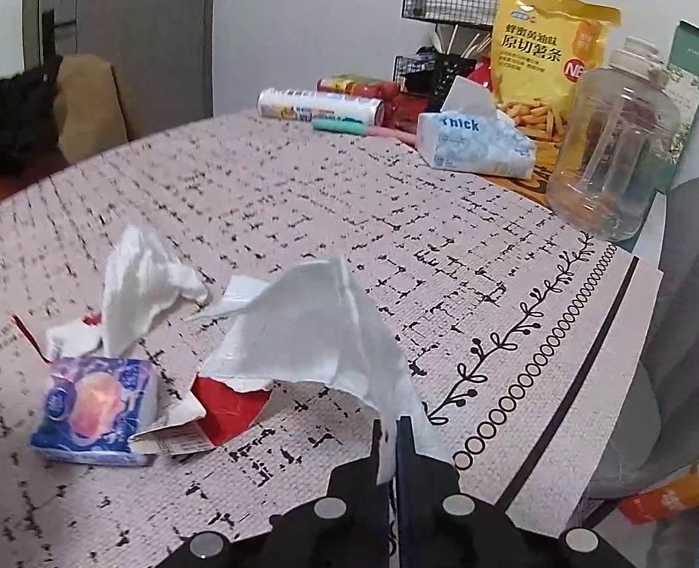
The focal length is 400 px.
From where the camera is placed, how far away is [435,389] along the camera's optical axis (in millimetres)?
208

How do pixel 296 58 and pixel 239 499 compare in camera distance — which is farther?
pixel 296 58

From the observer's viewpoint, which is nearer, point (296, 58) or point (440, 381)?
point (440, 381)

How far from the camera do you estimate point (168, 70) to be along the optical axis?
152.6 cm

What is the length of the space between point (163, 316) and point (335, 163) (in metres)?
0.284

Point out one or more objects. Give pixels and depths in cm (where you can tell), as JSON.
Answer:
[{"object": "torn red-and-white wrapper", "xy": [221, 410], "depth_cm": 18.7}, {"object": "white paper sheet", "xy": [315, 329], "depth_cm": 14.4}, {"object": "crumpled white tissue", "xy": [140, 283], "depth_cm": 21.9}, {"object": "clear plastic jar", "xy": [615, 146]}, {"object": "soft tissue pack", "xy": [475, 140], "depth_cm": 43.8}, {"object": "yellow snack bag", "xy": [550, 55], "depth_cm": 48.1}]

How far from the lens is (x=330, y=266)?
137 millimetres

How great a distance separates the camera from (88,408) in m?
0.163

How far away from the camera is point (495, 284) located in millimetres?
286

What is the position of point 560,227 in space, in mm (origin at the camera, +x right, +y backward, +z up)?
(220, -379, 64)

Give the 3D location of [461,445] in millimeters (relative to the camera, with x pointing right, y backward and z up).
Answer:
(54, -180, -79)

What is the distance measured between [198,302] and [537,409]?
21.9 centimetres

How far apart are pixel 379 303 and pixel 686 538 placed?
97.9 centimetres

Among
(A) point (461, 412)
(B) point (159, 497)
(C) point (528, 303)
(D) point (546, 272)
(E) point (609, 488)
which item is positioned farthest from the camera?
(E) point (609, 488)

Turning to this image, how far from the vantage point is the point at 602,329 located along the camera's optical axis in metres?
0.255

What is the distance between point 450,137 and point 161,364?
38.1 cm

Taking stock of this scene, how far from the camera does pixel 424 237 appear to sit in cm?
33.0

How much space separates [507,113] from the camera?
1.778ft
